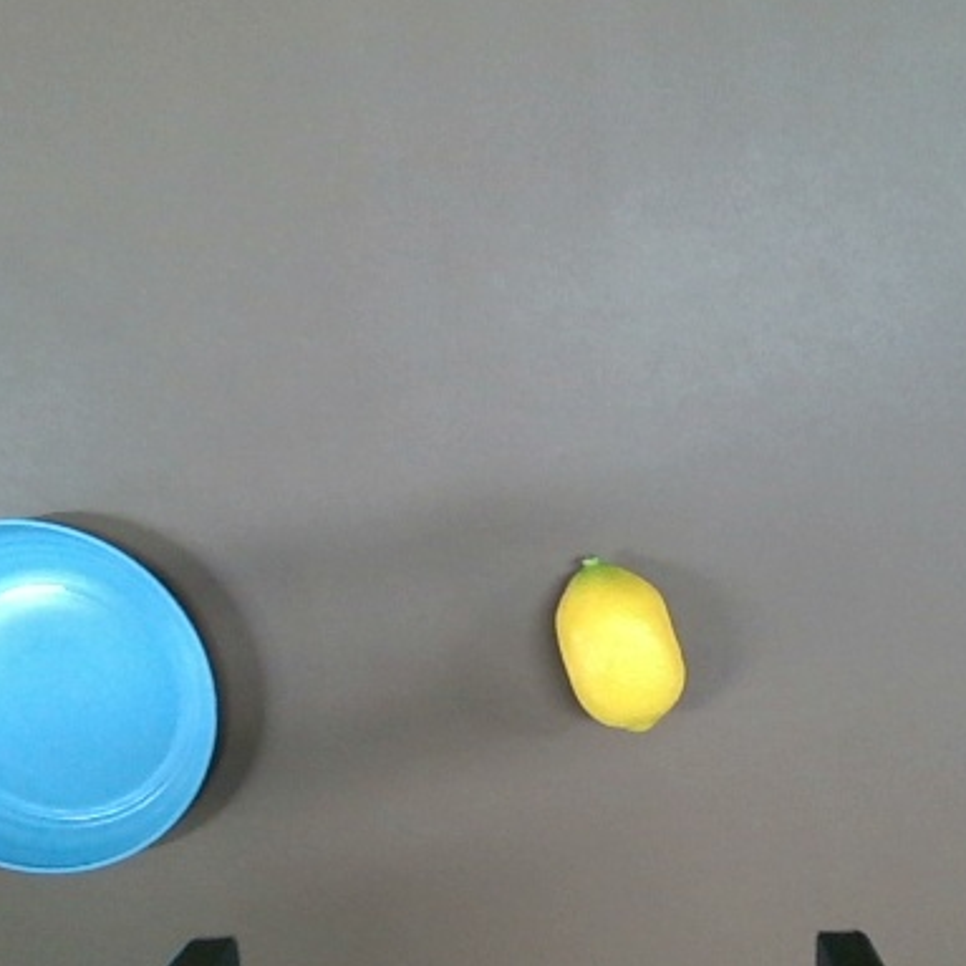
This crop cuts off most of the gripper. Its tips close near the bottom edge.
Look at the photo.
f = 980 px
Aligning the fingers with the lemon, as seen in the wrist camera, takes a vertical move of 4 mm up.
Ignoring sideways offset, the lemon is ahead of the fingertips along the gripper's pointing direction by 316 mm.
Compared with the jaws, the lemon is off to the right.
